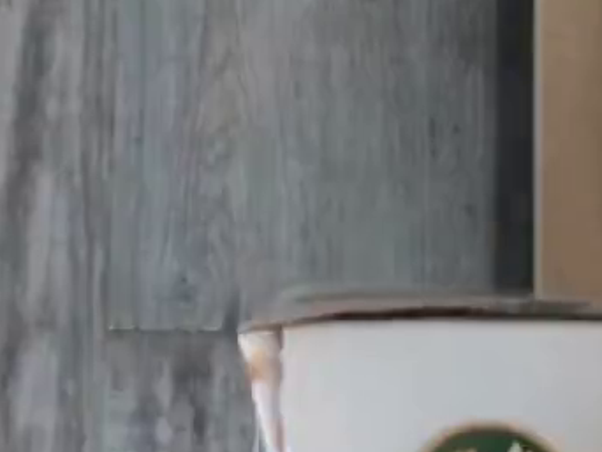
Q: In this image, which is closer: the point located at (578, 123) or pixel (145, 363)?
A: the point located at (578, 123)
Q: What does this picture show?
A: A blurry close-up shows part of a white container with a green and gold logo in front of a grey wood-grain surface, with a tan strip on the right.
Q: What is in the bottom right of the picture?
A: It is a white container, like a paper cup or tub, with a stained edge and part of a round logo.
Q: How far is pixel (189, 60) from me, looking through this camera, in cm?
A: 45.4cm
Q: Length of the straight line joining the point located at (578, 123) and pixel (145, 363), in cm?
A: 19.5cm
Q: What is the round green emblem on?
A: The round green emblem is on the white container.
